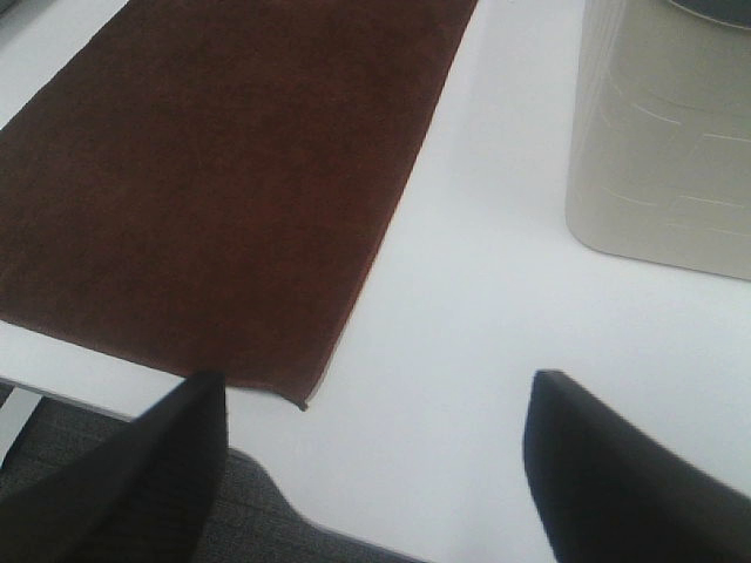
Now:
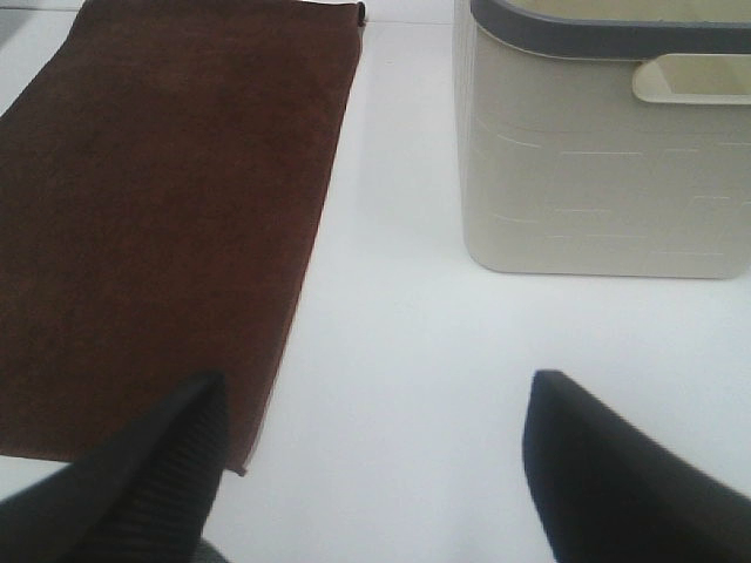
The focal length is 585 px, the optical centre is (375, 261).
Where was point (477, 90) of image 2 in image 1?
[618, 50]
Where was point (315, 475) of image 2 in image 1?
[372, 425]
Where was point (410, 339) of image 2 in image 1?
[488, 306]
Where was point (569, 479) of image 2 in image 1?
on the gripper
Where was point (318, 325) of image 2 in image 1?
[396, 275]
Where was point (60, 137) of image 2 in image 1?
[169, 43]
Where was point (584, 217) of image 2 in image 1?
[711, 209]
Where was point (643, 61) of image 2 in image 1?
out of view
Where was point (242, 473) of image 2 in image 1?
[303, 408]
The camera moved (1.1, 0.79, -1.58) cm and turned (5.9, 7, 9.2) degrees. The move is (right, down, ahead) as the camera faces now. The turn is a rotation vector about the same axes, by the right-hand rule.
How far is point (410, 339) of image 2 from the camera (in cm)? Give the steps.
In image 1: (488, 306)
Lens distortion: small
With the camera's turn undone = (488, 306) rotated by (-5.9, -7, -9.2) degrees = (427, 353)
Disparity in x = 427 - 410 = 17 px
Pixels from centre = 427 - 375 = 52 px
Depth = (focal length * move right - pixels from centre * move ahead) / disparity = (585 * 1.1 - 52 * (-1.58)) / 17 = (643.5 - (-82.16)) / 17 = 725.66 / 17 = 42.7 cm
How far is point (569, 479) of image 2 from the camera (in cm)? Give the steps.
In image 1: it moves with the camera, so can't triangulate
Depth by eye: about 9.9 cm
